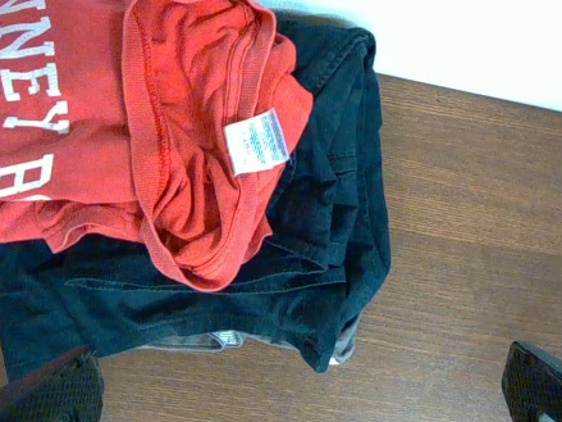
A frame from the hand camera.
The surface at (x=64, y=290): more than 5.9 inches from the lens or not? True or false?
true
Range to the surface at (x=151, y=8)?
0.272 meters
